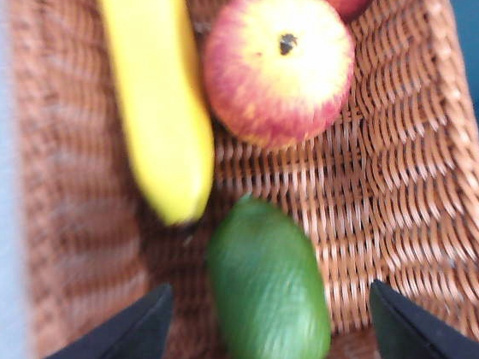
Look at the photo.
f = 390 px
Suppose the picture is rotated 360 degrees. Which side of the gripper would the yellow banana then be on, left or right? left
If the two objects switched spots, which would shift left in the camera's view, the red apple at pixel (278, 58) or the yellow banana? the red apple
If the frame stays fixed, which way must the picture move to put the brown wicker basket at pixel (387, 191) in the centre, left or right? left
